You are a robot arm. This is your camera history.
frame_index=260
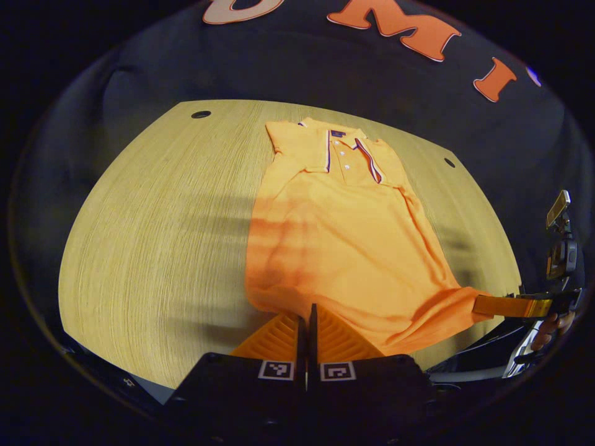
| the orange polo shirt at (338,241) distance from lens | 26.1 cm |
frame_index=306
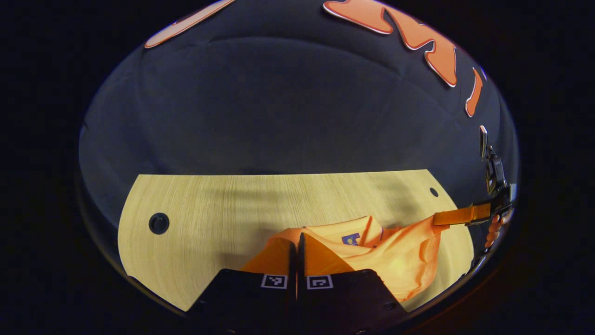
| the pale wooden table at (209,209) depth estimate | 24.5 cm |
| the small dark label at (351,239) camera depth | 23.7 cm |
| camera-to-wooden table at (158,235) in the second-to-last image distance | 22.0 cm |
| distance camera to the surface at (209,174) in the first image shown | 29.9 cm |
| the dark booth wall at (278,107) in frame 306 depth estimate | 20.9 cm |
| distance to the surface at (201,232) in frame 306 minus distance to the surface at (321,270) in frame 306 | 13.0 cm |
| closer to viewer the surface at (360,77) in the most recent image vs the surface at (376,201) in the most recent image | the surface at (360,77) in the most recent image |
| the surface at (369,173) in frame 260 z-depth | 36.9 cm |
